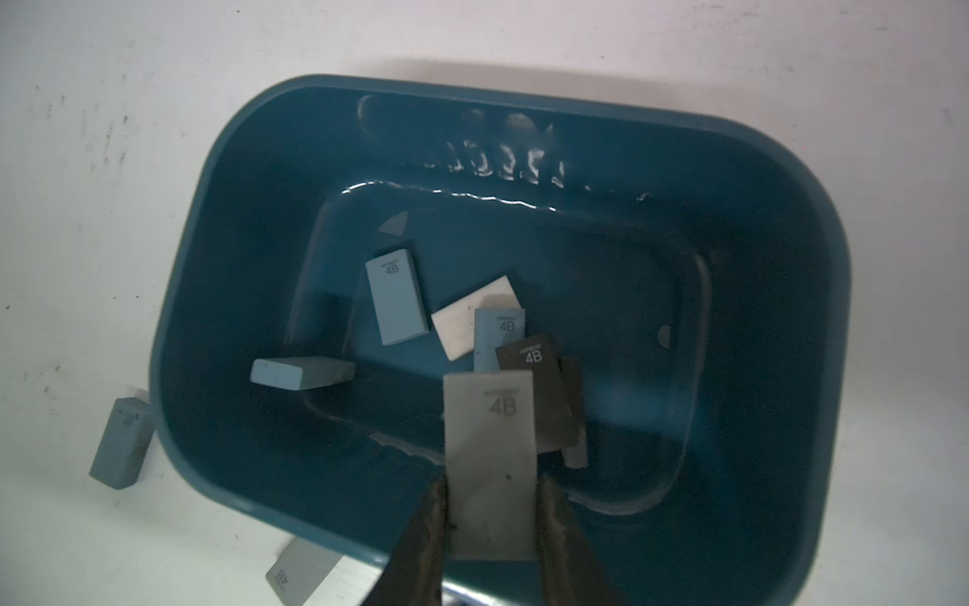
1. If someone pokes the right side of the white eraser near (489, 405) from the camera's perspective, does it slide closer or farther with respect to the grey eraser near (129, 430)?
closer
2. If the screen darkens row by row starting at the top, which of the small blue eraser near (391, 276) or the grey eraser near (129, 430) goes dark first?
the small blue eraser
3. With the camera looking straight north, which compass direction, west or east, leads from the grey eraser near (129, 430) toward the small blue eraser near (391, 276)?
east
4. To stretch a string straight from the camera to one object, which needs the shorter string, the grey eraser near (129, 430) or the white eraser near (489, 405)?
the white eraser
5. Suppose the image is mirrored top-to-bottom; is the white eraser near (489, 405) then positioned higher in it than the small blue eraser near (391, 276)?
yes
